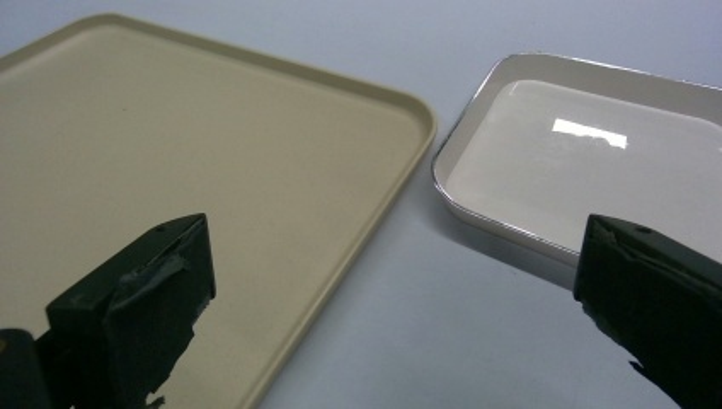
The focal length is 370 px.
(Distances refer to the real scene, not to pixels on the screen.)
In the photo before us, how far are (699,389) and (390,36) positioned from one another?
0.307 m

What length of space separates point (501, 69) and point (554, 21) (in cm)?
10.9

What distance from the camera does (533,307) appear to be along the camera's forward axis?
0.528 ft

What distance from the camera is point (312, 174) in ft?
0.715

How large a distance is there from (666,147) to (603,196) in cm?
5.8

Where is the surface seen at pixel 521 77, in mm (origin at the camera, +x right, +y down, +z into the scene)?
(112, -87, 255)

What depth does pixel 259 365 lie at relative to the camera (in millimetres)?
153

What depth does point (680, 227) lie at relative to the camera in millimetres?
178

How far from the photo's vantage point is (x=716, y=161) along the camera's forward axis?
20.1 cm

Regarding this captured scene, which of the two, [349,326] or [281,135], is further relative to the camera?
[281,135]

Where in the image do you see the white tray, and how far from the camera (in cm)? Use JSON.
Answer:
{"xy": [588, 161], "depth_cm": 20.8}

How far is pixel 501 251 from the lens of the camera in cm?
17.9

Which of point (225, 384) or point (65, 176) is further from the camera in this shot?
point (65, 176)

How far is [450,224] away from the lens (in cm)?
19.2

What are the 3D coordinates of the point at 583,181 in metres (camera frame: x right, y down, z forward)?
(0.121, -0.012, 0.200)

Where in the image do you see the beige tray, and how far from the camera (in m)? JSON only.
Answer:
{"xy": [171, 145], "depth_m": 0.246}

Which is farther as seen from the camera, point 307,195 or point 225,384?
point 307,195

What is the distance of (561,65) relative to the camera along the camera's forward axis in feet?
0.805

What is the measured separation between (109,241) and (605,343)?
24.5 cm
